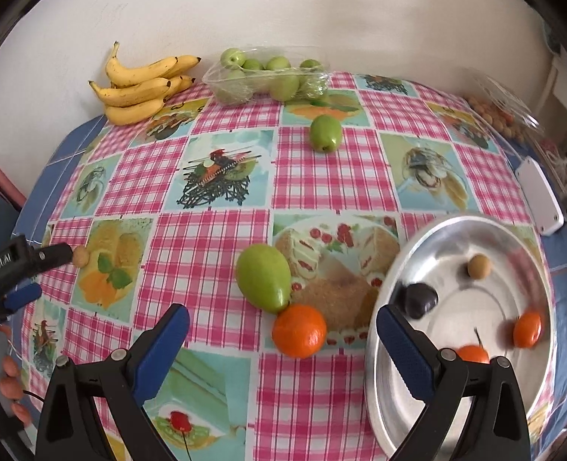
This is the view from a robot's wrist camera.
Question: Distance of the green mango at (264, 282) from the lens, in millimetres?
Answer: 146

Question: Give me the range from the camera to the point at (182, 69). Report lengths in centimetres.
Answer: 32.8

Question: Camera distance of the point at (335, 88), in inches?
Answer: 12.6

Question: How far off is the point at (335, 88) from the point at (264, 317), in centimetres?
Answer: 35.2

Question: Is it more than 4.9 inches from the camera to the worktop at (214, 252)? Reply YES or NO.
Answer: YES.

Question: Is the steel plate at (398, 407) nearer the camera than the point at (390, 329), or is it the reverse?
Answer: point at (390, 329)

